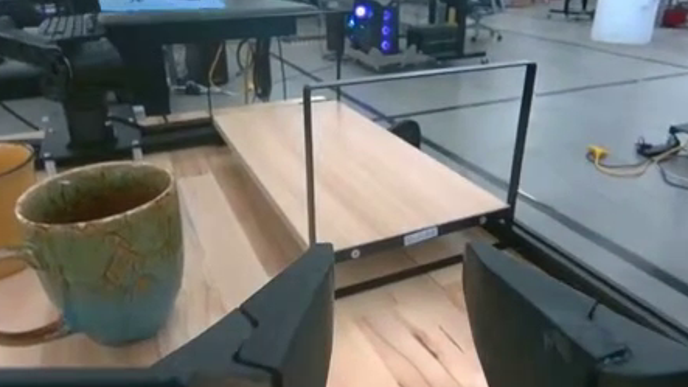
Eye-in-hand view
Q: What's the distance to the point at (673, 271) from the camera position? A rough figure will do. Write numbers in words.
A: One hundred ninety-seven centimetres
Q: What's the distance to the point at (628, 163) from the camera position? A rough figure will do. Write numbers in words.
A: Two hundred ninety centimetres
Q: What's the distance to the point at (269, 325) from the camera position? A rough figure will do. Write numbers in words.
A: Seven centimetres
Q: What's the distance to the point at (121, 199) from the camera position? A rough figure will do. Write numbers in words.
A: Forty centimetres
Q: What's the distance to the point at (87, 306) from the camera position? A rough figure will do. Write numbers in words.
A: Thirty-four centimetres
